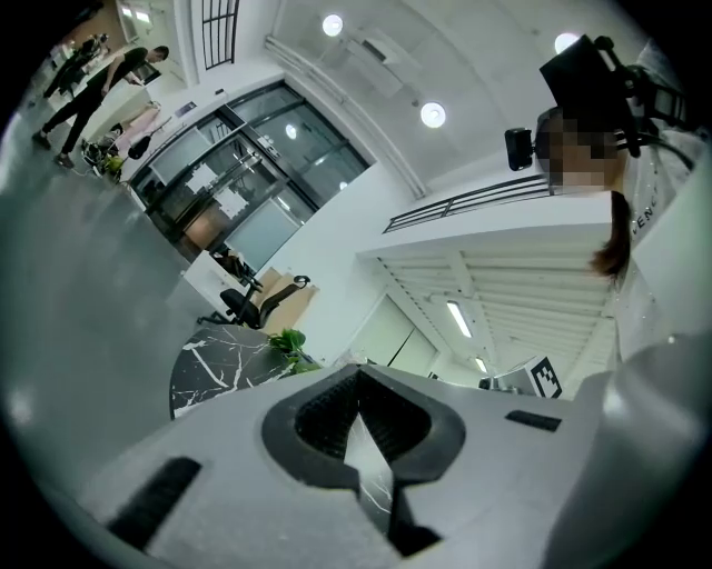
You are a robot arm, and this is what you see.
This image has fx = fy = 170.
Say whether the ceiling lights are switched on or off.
The ceiling lights are switched on.
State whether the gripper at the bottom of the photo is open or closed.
The gripper looks partly open, with a narrow gap between its jaws.
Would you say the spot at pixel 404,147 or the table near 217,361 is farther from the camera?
spot at pixel 404,147
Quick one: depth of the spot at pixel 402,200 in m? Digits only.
4.03
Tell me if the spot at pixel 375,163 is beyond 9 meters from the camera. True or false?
false
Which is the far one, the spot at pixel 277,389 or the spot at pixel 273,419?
spot at pixel 277,389
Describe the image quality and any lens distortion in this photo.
The photo has strong fisheye distortion with dark corners, and it looks slightly soft.
